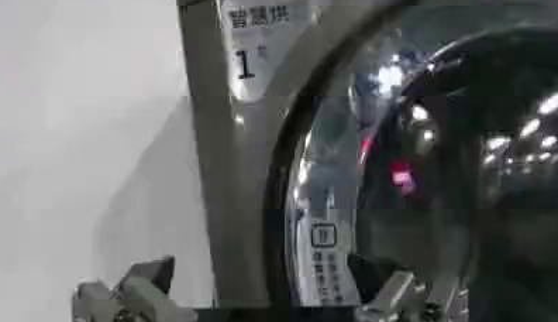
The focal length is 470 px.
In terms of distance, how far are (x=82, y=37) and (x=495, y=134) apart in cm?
106.2

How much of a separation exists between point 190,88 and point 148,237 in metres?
0.701

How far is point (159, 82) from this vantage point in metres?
1.231

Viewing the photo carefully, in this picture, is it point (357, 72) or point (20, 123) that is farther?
point (20, 123)

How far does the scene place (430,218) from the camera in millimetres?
581

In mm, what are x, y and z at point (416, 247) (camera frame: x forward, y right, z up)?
(572, 163, -104)

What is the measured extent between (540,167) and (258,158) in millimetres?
346

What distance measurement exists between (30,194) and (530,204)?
1.060 m

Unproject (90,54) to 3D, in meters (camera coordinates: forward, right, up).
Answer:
(1.214, -0.507, 0.286)

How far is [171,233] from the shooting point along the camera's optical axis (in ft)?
3.764

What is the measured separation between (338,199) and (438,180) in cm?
18.2

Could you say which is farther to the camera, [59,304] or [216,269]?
[59,304]

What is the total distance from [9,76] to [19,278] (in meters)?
0.518

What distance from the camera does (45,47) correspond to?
119.7cm

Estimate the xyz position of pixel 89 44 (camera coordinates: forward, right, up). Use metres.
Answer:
(1.218, -0.513, 0.314)

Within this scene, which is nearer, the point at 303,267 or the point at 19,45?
the point at 303,267

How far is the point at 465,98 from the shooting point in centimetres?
57.3

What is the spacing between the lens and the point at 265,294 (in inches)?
19.22

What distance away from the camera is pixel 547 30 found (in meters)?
0.528

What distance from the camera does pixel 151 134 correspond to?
119.7 cm

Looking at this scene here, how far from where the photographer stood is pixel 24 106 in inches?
45.47
